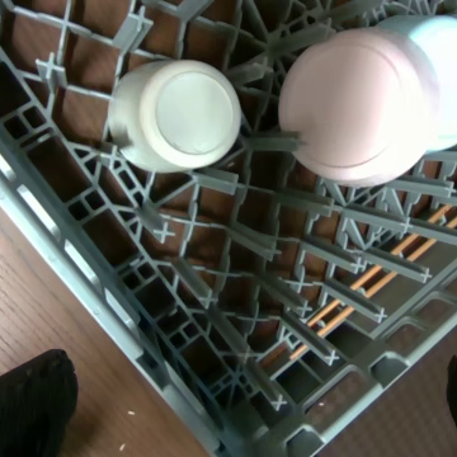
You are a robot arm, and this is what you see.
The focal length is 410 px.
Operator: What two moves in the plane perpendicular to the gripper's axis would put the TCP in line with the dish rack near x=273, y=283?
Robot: 1.4 centimeters to the right / 13.0 centimeters down
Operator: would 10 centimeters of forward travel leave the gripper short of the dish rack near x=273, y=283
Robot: Yes
